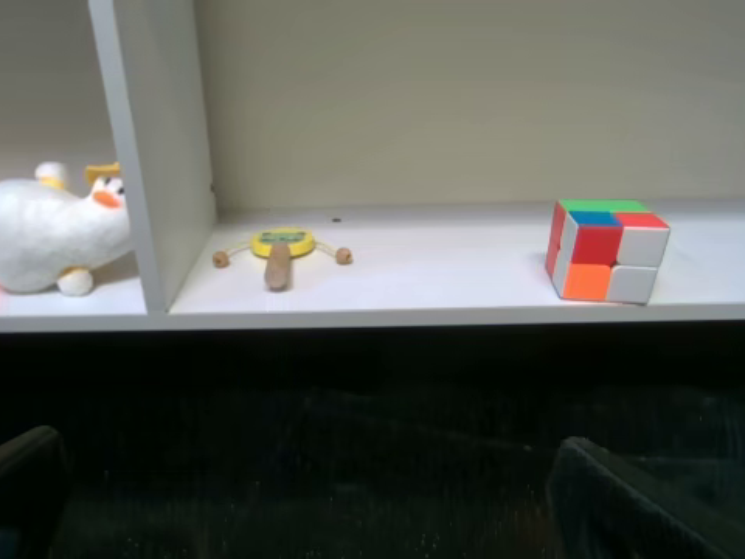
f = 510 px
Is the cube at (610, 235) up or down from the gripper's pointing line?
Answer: down
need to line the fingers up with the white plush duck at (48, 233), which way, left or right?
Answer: left
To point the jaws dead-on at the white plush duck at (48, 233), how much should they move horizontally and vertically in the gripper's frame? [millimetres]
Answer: 171 to the left / 51 down
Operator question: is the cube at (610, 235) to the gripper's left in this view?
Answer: no
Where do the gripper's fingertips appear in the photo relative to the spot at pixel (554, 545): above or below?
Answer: above
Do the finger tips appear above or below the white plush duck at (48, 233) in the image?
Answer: below
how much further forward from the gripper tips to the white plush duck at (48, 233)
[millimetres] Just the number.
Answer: 225
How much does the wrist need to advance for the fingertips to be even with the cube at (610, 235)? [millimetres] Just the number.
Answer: 193
